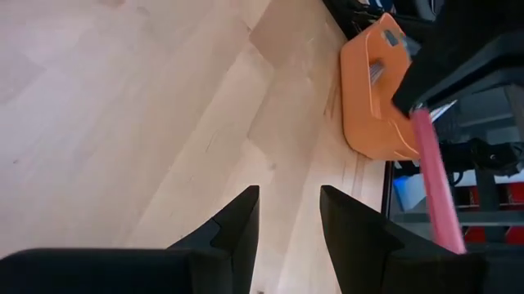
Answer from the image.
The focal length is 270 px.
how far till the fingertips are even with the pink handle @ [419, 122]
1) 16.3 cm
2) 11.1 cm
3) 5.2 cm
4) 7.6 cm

4

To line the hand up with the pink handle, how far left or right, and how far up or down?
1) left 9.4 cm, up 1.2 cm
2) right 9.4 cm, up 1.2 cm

2

